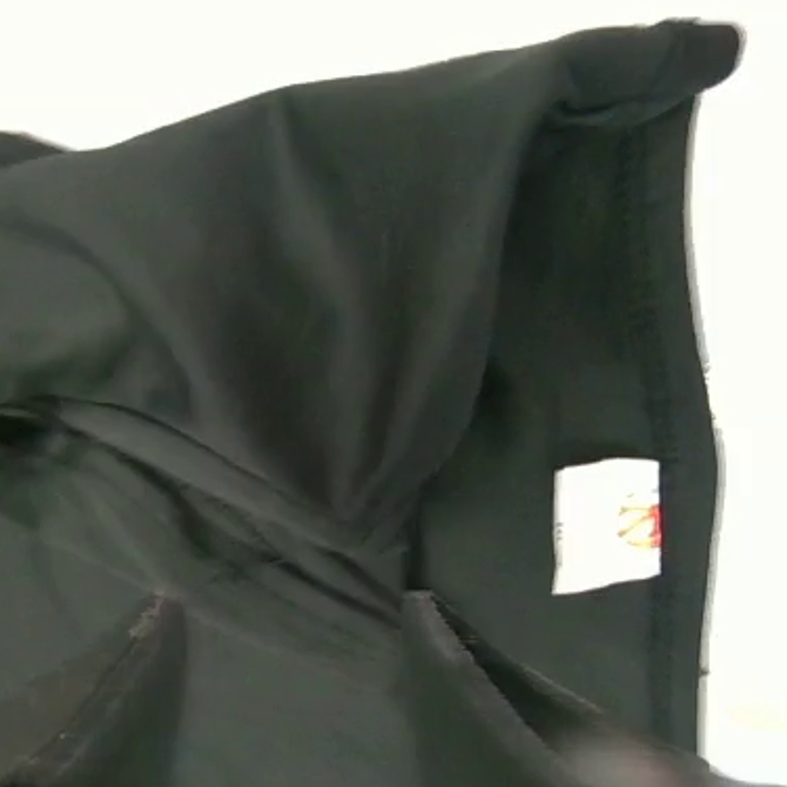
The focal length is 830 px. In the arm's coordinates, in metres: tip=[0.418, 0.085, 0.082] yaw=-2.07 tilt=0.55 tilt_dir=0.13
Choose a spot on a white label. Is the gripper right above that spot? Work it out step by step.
White label: at (609, 525)
Spot straight below the gripper: (352, 517)
Offset right in the image ≈ 0.054 m
Offset up in the image ≈ -0.006 m
Image right, in the arm's axes = (cos(yaw), sin(yaw)) = (cos(-2.07), sin(-2.07)) = (-0.479, -0.878)
Image up, in the arm's axes = (-sin(yaw), cos(yaw)) = (0.878, -0.479)
Move = offset right × image right + offset up × image up = 0.054 × (-0.479, -0.878) + (-0.006) × (0.878, -0.479) = (-0.031, -0.045) m
New position = tip + move = (0.418, 0.085) + (-0.031, -0.045) = (0.387, 0.040) m
Length of the move = √((-0.031)² + (-0.045)²) = 0.055 m
Lined up (within 0.02 m)? 0.055 ≥ 0.02, so no
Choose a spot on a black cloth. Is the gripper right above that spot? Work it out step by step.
Black cloth: at (261, 364)
Spot straight below the gripper: (352, 517)
Offset right in the image ≈ -0.020 m
Offset up in the image ≈ 0.034 m
Image right, in the arm's axes = (cos(yaw), sin(yaw)) = (cos(-2.07), sin(-2.07)) = (-0.479, -0.878)
Image up, in the arm's axes = (-sin(yaw), cos(yaw)) = (0.878, -0.479)
Move = offset right × image right + offset up × image up = -0.020 × (-0.479, -0.878) + 0.034 × (0.878, -0.479) = (0.039, 0.001) m
New position = tip + move = (0.418, 0.085) + (0.039, 0.001) = (0.457, 0.086) m
Length of the move = √(0.039² + 0.001²) = 0.039 m
Lined up (within 0.02 m)? 0.039 ≥ 0.02, so no
